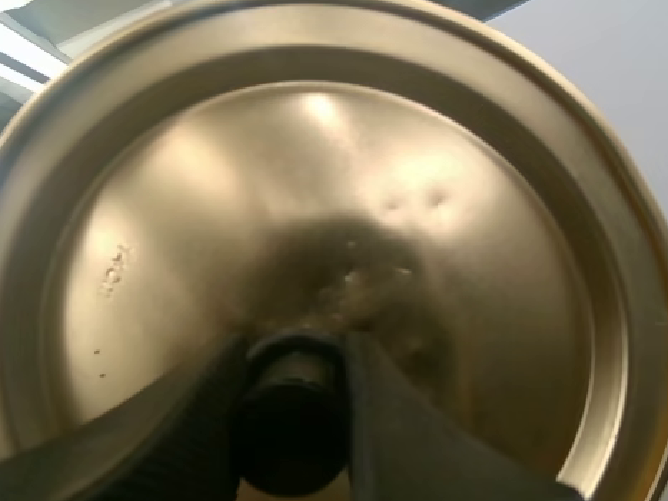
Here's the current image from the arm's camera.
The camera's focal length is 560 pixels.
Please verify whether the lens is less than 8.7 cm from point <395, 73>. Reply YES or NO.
NO
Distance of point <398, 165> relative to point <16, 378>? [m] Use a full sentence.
The real-world distance between point <16, 378> and point <398, 165> is approximately 0.115 m.
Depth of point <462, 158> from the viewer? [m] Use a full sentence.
The camera is separated from point <462, 158> by 0.146 m.
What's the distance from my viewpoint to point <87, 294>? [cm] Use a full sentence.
The distance between the lens and point <87, 294> is 15.3 cm.
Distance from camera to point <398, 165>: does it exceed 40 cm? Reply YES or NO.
NO
